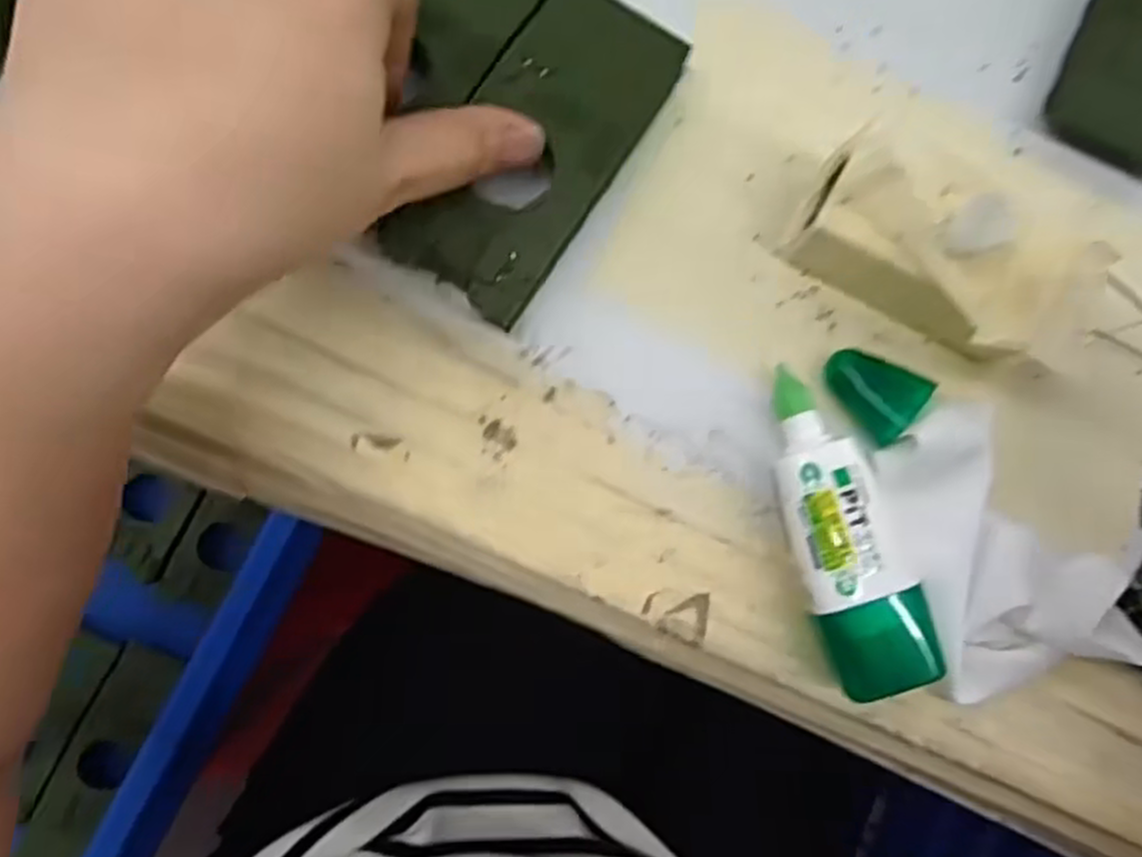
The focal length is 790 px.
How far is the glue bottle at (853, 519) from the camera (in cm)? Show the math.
Endpoints: (780, 365), (891, 699)
Actual size ≈ 10.6 cm
Size in pixels = √((891 − 780)² + (699 − 365)²) = 352 px
Depth = focal length × actual size / size in pixels = 790 × 10.6 / 352 = 23.8 cm
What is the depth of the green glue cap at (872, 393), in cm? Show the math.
Endpoints: (824, 364), (927, 410)
Actual size ≈ 3.5 cm
Size in pixels = √((927 − 824)² + (410 − 364)²) = 113 px
Depth = focal length × actual size / size in pixels = 790 × 3.5 / 113 = 24.5 cm
